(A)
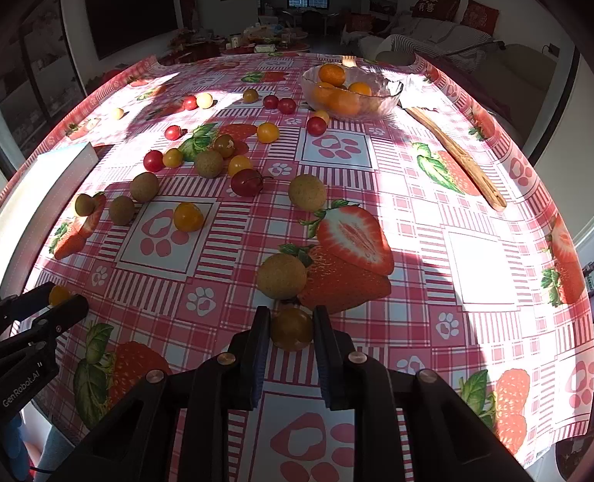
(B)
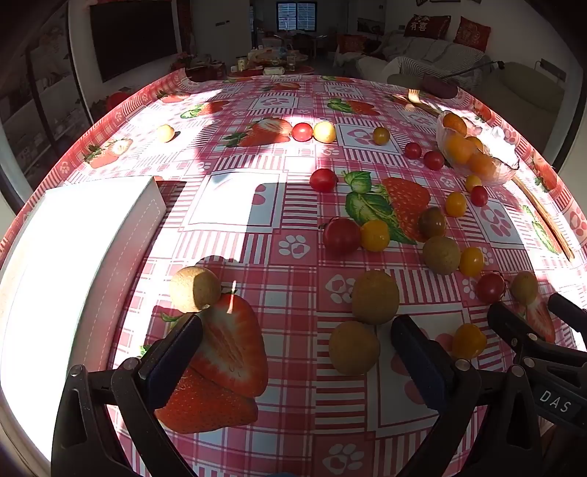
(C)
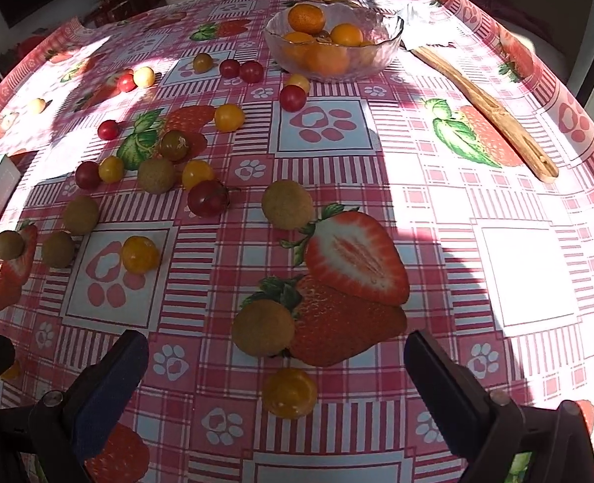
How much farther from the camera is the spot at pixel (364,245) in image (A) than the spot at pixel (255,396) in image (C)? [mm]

32mm

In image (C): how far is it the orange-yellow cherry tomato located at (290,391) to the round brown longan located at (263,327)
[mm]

29mm

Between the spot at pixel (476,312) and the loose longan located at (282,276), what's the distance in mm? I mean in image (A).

137mm

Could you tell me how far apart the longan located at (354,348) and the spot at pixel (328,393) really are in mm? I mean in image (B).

28mm

